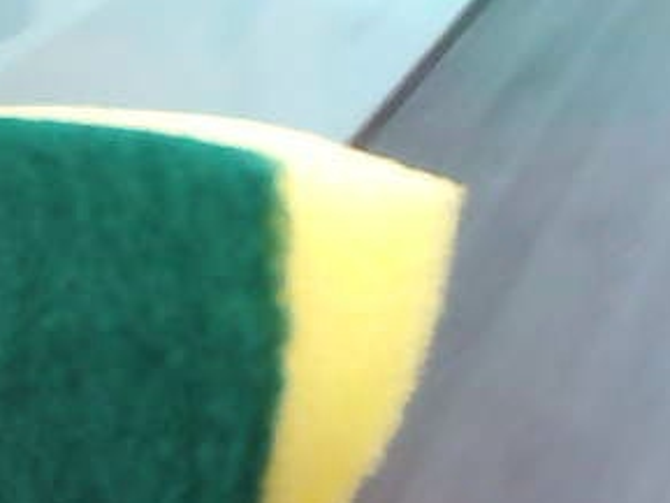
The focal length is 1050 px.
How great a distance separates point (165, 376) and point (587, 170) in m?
1.743

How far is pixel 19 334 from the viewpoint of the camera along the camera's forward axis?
0.328 ft

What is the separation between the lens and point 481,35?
2.106 metres

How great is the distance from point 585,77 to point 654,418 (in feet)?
2.667

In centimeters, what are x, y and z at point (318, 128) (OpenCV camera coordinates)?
(-2.4, -18.5, 157.8)

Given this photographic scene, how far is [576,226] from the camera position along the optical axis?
1670mm

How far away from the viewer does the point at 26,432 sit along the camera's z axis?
10.1cm

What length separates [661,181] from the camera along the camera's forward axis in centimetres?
175.2

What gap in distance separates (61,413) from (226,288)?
0.074 ft

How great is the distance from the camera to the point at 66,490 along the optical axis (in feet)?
0.325

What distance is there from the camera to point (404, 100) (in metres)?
1.926

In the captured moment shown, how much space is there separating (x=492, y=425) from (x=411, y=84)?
0.757 m

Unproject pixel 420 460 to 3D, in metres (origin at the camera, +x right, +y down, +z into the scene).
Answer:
(0.104, 0.254, 1.335)

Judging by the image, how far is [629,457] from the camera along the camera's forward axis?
52.90 inches

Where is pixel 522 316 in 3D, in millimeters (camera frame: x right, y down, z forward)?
(265, 90, 1520)

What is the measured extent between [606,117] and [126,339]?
74.17 inches

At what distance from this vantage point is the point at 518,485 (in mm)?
1310
